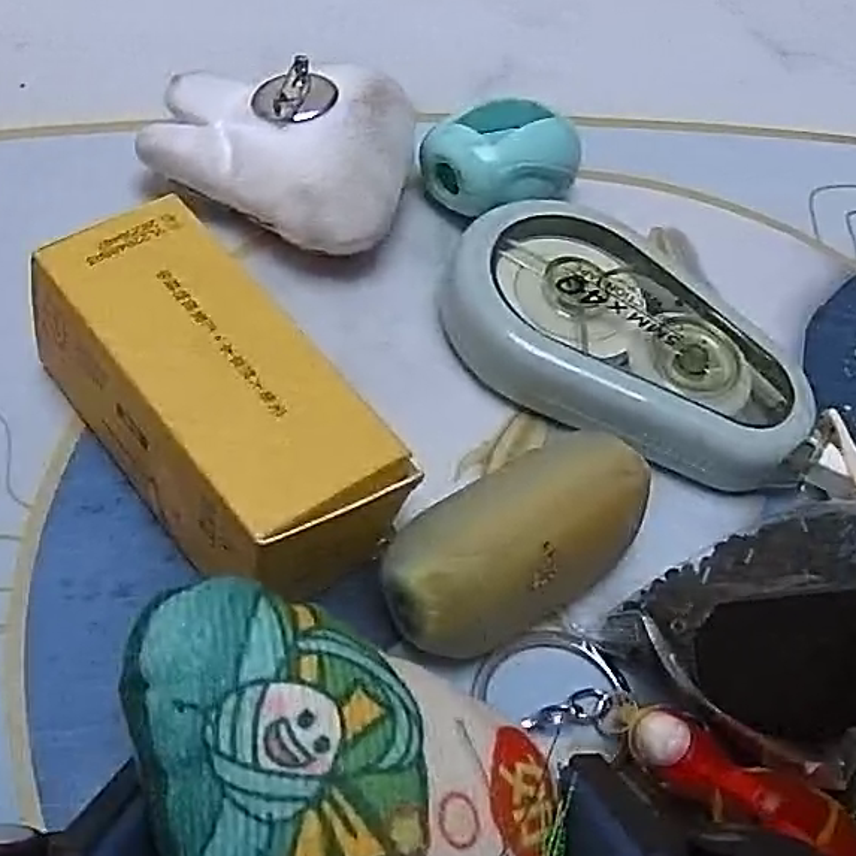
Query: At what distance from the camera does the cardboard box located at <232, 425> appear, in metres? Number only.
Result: 0.172
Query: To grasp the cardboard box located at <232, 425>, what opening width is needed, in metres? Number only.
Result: 0.038
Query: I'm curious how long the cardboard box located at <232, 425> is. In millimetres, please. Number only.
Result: 76
